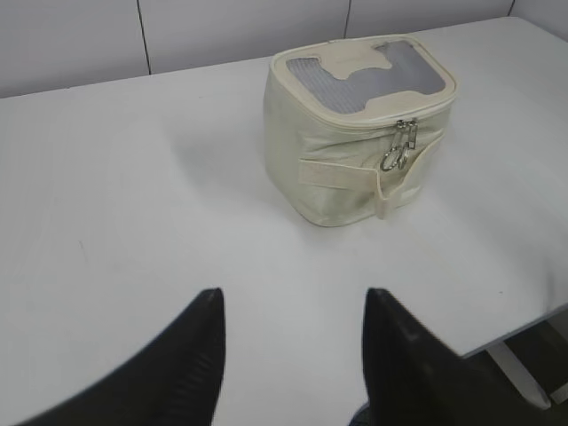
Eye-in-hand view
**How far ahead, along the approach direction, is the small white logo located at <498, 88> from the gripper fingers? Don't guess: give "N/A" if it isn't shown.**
N/A

